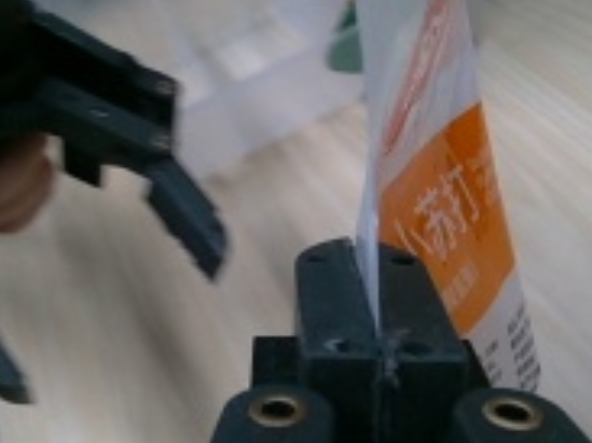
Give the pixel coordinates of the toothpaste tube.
This photo doesn't show any toothpaste tube.
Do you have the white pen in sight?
no
Where in the image can you see the pouch?
x=438, y=202
Please report the distance between the lens and the spot at x=24, y=98.
approx. 23.1 centimetres
